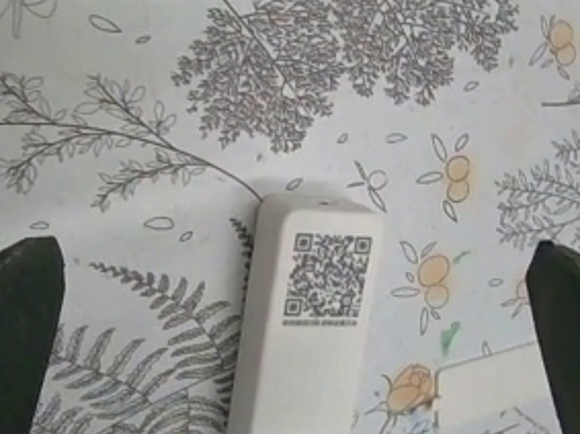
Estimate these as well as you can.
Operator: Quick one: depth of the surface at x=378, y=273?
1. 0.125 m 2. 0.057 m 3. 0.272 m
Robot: 3
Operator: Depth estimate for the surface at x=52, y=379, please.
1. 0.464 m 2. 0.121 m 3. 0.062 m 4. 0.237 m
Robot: 4
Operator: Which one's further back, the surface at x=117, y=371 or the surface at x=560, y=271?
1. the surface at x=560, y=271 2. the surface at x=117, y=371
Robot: 2
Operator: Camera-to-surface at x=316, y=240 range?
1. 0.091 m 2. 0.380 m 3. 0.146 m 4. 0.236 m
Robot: 4
